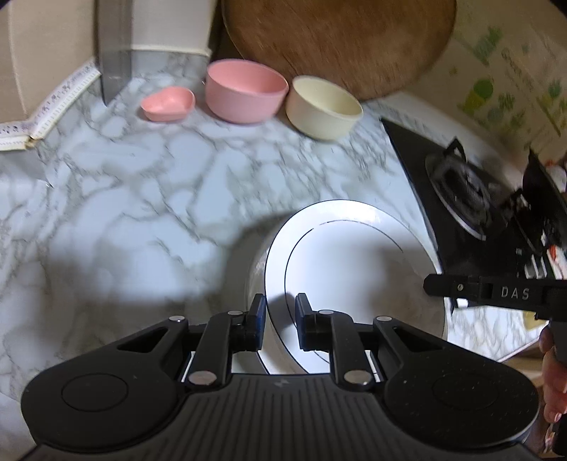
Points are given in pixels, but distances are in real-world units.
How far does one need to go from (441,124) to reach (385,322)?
2.394 feet

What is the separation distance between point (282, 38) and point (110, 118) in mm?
273

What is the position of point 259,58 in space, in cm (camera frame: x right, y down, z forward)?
(-3.2, -27.5, 34.5)

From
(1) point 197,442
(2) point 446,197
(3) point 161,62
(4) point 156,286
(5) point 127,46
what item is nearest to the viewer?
(1) point 197,442

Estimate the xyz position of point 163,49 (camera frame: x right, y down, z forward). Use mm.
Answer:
(-181, -290, 307)

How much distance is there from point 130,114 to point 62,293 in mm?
247

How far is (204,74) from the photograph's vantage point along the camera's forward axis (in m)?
0.357

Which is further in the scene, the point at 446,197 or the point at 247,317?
the point at 446,197

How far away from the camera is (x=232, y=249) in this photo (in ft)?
0.770

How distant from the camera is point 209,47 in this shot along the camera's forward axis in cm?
33.3

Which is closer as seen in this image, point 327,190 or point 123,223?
point 123,223

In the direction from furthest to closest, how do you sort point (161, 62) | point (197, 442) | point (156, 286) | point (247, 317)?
point (161, 62) → point (156, 286) → point (247, 317) → point (197, 442)

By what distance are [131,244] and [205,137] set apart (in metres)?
0.164

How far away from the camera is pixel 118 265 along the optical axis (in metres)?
0.192

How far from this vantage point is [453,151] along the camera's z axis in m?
0.460

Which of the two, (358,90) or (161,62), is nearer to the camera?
(161,62)

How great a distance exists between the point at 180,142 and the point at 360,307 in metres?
0.262

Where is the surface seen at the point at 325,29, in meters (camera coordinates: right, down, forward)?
(0.068, -0.310, 0.305)

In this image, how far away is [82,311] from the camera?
0.161m

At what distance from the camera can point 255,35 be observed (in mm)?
308

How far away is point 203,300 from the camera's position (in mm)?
202

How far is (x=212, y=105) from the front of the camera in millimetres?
313

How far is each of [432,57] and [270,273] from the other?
477 millimetres
